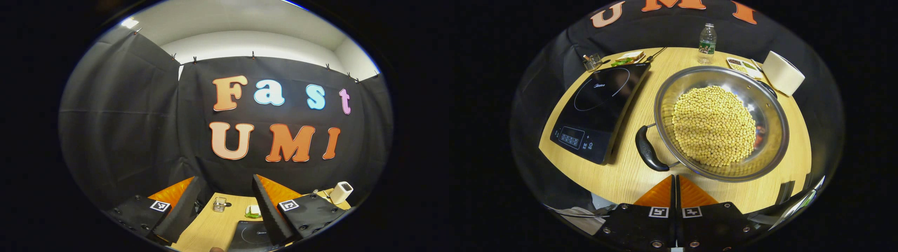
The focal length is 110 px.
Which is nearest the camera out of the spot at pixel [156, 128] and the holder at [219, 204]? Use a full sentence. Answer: Of the spot at pixel [156, 128] and the holder at [219, 204], nearest the camera position is the holder at [219, 204].
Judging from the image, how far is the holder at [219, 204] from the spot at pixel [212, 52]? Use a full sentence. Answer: The spot at pixel [212, 52] lies at a distance from the holder at [219, 204] of about 56.8 in.
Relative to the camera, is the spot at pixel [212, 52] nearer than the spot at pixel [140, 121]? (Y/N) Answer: N
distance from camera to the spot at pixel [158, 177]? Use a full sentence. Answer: The scene depth at the spot at pixel [158, 177] is 23.9 in.
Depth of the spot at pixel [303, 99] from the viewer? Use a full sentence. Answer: The scene depth at the spot at pixel [303, 99] is 25.9 in.
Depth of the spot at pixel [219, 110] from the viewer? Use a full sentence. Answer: The camera sees the spot at pixel [219, 110] at a depth of 32.6 in.
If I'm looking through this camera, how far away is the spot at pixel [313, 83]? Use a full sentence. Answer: The depth of the spot at pixel [313, 83] is 24.6 in.
